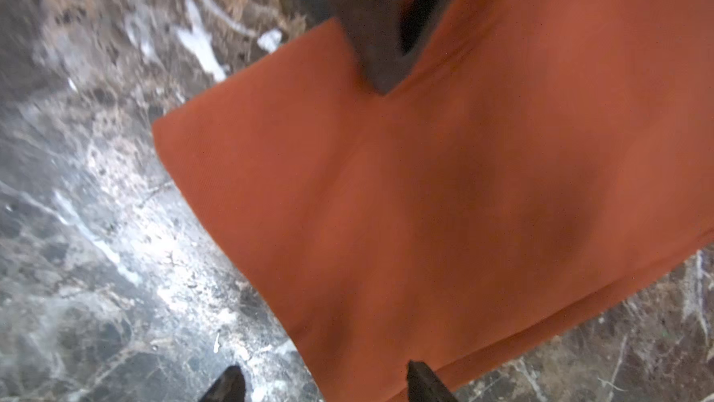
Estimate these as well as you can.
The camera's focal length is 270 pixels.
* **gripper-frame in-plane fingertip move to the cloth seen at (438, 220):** 5.6 centimeters to the right and 2.9 centimeters up
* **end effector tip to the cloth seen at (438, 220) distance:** 8.7 centimeters
